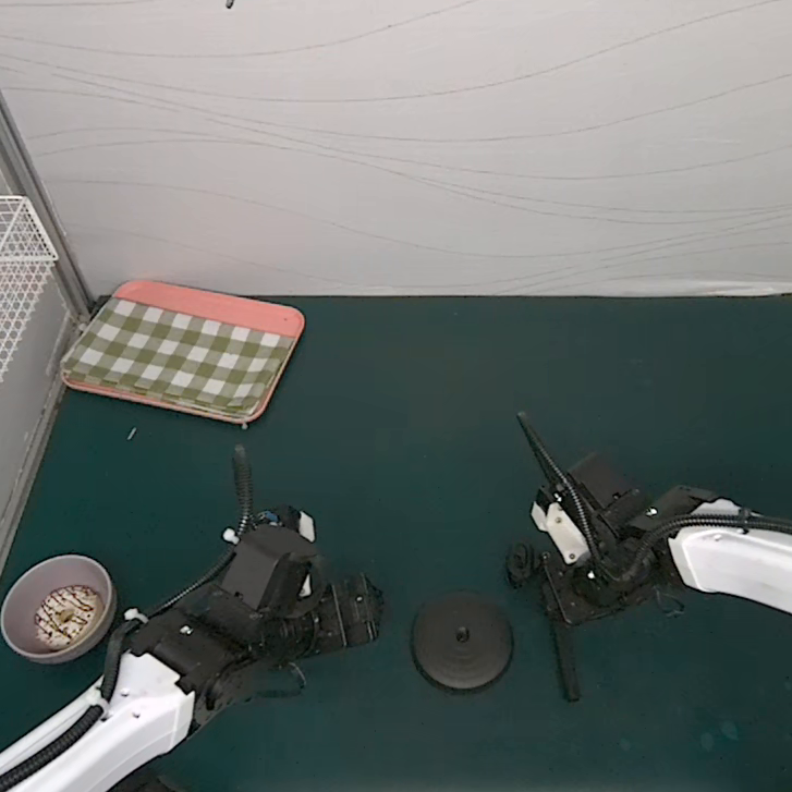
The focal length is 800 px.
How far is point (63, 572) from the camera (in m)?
0.886
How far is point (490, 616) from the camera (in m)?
0.910
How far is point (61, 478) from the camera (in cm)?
104.3
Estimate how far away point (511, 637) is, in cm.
89.5
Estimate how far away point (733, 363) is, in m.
1.195
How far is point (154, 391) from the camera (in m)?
1.116
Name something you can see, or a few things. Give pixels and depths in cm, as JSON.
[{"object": "black round stand base", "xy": [455, 643], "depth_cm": 88.2}]
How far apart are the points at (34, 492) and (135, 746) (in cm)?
58.6
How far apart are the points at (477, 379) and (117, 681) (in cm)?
68.8
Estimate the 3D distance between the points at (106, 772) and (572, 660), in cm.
51.4
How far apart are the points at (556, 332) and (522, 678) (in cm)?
52.9
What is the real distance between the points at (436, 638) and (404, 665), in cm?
4.5
